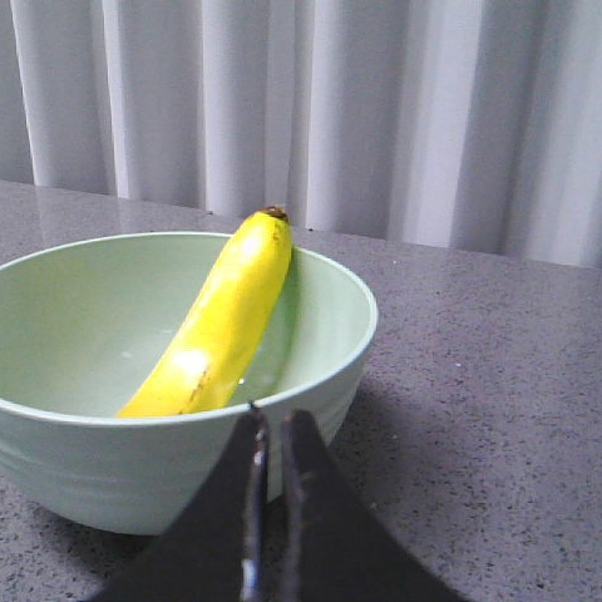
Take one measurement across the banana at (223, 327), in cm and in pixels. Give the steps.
Real size ~ 4.2 cm
Edges: (191, 307), (256, 349)
Size in pixels = sqrt((256 - 191)**2 + (349 - 307)**2) = 77 px
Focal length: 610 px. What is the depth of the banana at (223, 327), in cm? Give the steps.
Depth = focal length * real size / size in pixels = 610 * 4.2 / 77 = 33.3 cm
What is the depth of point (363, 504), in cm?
8.1
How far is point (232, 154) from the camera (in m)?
0.724
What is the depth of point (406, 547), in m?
0.276
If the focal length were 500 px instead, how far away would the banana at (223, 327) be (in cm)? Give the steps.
Depth = focal length * real size / size in pixels = 500 * 4.2 / 77 = 27.3 cm
